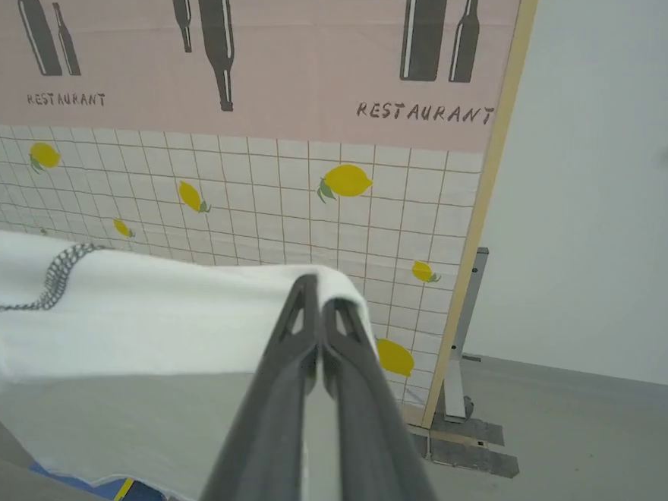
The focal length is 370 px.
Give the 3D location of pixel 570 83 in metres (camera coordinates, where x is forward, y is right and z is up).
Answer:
(0.608, 0.373, 0.264)

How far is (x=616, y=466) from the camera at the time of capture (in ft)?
2.541

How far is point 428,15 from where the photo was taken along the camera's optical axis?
0.449 metres

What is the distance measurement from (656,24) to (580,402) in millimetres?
785

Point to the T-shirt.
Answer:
[139, 320]

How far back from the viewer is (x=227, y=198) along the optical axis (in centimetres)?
64.5

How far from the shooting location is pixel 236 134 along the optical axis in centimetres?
58.1

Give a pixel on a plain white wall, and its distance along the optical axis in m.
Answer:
(656,170), 0.646 m

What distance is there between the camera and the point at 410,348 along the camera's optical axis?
71.8 centimetres

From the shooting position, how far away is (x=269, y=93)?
53.7 cm

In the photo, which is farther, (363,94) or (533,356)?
(533,356)

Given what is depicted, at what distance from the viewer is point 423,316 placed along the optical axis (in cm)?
67.3

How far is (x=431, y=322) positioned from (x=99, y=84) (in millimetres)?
696

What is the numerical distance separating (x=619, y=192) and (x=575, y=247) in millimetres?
122

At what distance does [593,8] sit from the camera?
55.1 centimetres

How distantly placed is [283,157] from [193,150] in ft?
0.522

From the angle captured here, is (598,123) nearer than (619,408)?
Yes

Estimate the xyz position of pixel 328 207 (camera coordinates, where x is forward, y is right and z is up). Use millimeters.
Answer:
(609, -9, 70)

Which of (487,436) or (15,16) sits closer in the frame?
(15,16)
